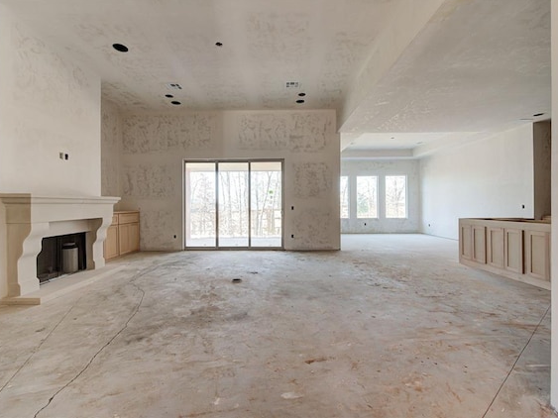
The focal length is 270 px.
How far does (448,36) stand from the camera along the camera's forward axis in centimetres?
273

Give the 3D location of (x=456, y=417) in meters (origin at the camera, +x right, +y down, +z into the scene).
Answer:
(0.91, 1.07, 1.42)

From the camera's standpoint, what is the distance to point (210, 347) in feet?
6.84

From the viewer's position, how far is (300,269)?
4.61 m

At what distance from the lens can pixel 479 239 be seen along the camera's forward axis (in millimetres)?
4806

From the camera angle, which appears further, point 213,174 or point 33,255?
point 213,174

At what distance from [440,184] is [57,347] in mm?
10980

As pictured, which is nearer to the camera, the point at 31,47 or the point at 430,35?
the point at 430,35

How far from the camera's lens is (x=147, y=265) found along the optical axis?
15.9 ft

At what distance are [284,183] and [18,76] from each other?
4887 millimetres

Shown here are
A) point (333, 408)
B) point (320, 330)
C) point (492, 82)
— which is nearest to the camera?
point (333, 408)

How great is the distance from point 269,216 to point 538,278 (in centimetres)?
497

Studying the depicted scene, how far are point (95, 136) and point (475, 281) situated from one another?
6.45 m

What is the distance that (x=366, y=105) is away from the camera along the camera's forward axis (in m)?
4.70

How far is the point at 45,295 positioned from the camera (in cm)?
308

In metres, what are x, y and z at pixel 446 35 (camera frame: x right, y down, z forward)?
(1.65, -1.72, 2.71)

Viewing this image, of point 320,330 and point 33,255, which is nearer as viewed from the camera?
point 320,330

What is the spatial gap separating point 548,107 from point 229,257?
21.9 feet

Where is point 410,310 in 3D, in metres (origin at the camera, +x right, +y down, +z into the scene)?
(1.36, 1.05, 2.85)

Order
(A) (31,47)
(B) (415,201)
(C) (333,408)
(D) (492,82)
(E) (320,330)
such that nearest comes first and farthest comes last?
(C) (333,408)
(E) (320,330)
(A) (31,47)
(D) (492,82)
(B) (415,201)

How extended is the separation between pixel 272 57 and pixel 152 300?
3.81 metres

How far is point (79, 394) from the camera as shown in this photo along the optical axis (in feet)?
5.04

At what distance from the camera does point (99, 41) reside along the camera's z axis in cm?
365
